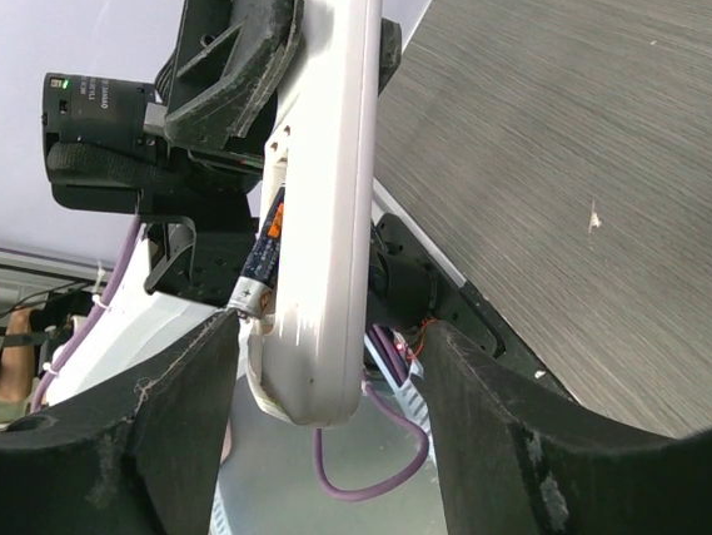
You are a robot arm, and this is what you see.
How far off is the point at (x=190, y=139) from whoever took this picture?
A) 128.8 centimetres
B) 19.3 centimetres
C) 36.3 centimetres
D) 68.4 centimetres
B) 19.3 centimetres

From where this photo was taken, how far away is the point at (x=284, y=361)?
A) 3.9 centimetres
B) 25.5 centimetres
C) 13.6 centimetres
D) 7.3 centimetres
C) 13.6 centimetres

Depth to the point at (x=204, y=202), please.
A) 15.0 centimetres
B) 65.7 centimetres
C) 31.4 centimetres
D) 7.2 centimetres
C) 31.4 centimetres

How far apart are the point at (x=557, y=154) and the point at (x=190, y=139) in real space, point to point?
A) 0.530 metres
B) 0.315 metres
B) 0.315 metres

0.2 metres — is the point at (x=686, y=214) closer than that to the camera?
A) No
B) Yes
A) No

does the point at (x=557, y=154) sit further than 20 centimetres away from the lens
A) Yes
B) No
A) Yes

